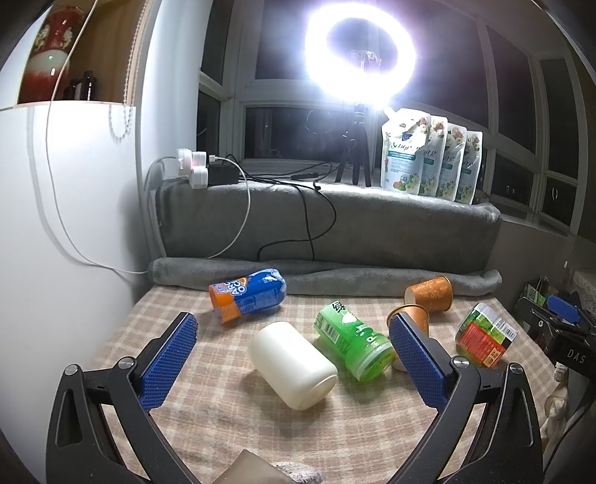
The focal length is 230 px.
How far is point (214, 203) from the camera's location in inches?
16.47

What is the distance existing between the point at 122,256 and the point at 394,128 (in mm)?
684

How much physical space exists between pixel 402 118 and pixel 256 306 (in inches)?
20.90

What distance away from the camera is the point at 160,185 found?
41.5 cm

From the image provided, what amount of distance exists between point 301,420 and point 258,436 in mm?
53

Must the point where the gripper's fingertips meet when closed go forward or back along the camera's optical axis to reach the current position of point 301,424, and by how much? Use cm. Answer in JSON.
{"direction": "forward", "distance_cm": 6.8}

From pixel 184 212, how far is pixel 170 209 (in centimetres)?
3.5

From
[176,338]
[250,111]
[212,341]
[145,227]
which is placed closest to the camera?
[176,338]

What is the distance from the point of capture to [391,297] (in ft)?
1.413

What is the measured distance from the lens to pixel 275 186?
414 millimetres

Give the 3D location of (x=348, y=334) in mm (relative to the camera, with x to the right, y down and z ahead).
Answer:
(69, 111, 272)

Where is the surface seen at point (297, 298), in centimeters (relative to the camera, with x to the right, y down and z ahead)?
(0.5, 9.6, 42.3)

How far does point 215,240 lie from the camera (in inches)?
17.65

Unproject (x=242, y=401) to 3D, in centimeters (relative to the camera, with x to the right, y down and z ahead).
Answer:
(-6.1, 18.2, 22.2)

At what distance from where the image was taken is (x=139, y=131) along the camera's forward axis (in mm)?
362

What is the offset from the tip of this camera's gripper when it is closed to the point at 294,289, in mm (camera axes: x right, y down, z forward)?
(0, 44, 297)

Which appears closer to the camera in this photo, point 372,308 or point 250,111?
point 372,308

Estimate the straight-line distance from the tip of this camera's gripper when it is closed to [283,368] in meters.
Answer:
0.124

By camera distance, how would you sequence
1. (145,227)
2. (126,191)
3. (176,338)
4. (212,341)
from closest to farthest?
(176,338) < (212,341) < (126,191) < (145,227)

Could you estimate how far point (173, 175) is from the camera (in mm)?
535

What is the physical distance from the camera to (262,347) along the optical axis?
240mm

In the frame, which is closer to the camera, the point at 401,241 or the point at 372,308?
the point at 372,308

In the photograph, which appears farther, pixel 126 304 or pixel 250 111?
pixel 250 111

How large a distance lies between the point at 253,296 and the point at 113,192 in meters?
0.337

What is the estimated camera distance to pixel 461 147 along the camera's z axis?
1.449ft

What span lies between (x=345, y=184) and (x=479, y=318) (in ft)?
1.182

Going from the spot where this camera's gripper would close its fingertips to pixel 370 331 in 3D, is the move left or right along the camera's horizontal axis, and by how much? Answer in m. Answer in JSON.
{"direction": "right", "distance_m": 0.097}
